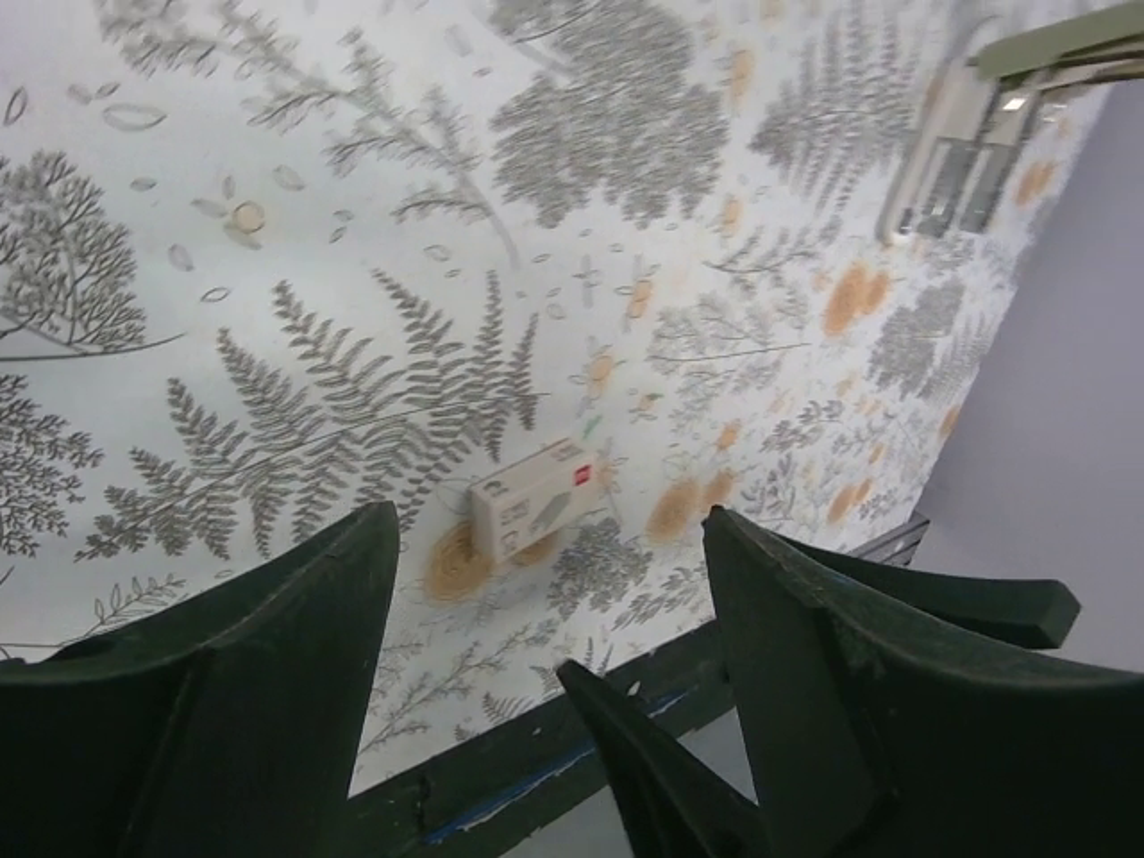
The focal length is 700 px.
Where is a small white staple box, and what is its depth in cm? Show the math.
Location: (538, 496)
Edges: (474, 529), (596, 467)
Size in pixels = √((596 - 474)² + (529 - 467)²) = 137 px
True size ≈ 5.8 cm
Distance from the camera = focal length · true size / size in pixels = 700 · 5.8 / 137 = 29.6 cm
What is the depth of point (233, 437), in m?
0.198
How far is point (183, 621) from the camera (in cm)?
8.3
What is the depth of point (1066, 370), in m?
0.697
